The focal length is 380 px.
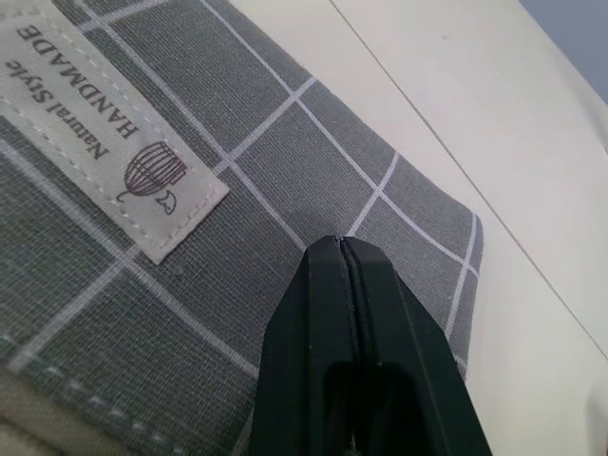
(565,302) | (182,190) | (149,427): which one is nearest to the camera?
(149,427)

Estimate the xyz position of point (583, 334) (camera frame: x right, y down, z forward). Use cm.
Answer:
(14.5, 5.4, 18.8)

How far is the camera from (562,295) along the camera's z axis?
196 mm

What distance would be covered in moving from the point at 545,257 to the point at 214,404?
0.665ft

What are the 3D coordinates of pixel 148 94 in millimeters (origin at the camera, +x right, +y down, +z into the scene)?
(-37, -33, 91)

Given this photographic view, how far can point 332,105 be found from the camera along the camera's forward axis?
0.424 ft

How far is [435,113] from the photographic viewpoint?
21.7 centimetres

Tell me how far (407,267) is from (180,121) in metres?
0.08

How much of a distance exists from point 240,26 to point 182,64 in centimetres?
3.2

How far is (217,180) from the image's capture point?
9.2 cm

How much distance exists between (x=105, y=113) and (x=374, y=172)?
0.267ft

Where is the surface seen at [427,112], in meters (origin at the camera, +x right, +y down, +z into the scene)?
(0.073, -0.066, 0.212)

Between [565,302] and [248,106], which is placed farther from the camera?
[565,302]

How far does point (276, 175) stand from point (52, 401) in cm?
7.0

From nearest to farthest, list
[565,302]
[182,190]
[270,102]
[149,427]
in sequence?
[149,427] → [182,190] → [270,102] → [565,302]

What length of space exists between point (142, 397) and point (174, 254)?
28mm

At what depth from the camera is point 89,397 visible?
0.209 feet

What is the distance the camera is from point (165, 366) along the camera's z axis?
2.82 inches

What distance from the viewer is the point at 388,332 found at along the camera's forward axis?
0.06m

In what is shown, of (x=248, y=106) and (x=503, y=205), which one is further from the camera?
(x=503, y=205)

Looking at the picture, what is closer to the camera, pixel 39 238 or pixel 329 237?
pixel 39 238

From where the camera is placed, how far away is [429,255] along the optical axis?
0.12m

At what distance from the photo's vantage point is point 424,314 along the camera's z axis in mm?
69
